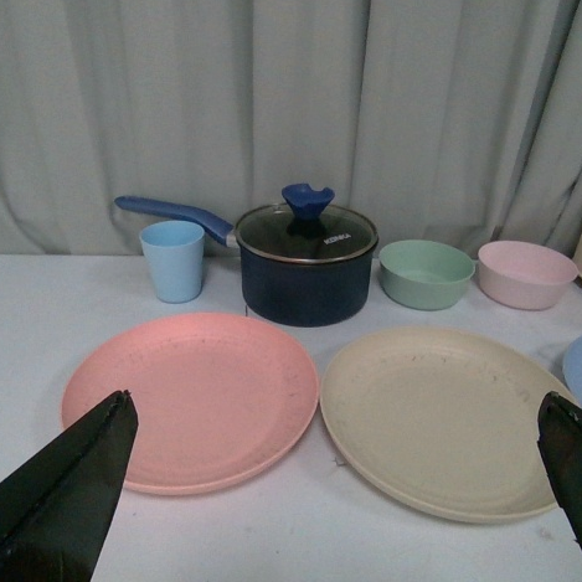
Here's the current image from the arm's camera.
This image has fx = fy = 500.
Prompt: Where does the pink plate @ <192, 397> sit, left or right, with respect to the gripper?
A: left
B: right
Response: A

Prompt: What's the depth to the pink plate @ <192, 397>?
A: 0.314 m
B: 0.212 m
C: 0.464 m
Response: C

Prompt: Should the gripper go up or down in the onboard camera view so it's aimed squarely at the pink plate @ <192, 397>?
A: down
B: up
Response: A

